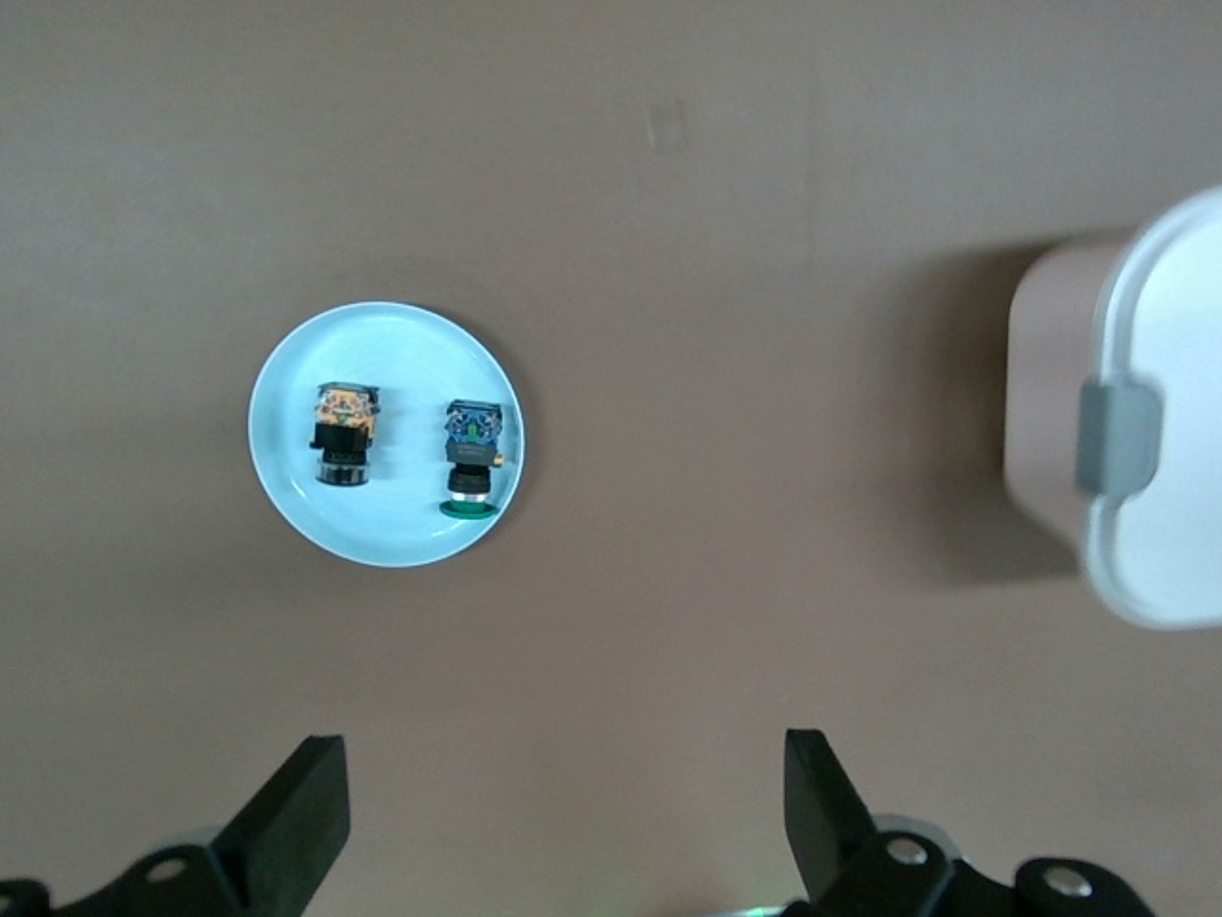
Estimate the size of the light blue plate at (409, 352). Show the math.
Actual span ≈ 18.4 cm
Edge pixels: (288, 336), (484, 532)
Span in the image = √((484 - 288)² + (532 - 336)²) = 277 px
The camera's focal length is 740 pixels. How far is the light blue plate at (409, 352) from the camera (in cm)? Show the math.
Distance = focal length · actual span / span in the image = 740 · 18.4 / 277 = 49.2 cm
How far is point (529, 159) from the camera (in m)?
0.48
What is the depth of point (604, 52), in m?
0.46
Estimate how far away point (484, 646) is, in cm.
56.4
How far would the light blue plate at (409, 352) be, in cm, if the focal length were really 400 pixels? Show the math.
Distance = focal length · actual span / span in the image = 400 · 18.4 / 277 = 26.6 cm
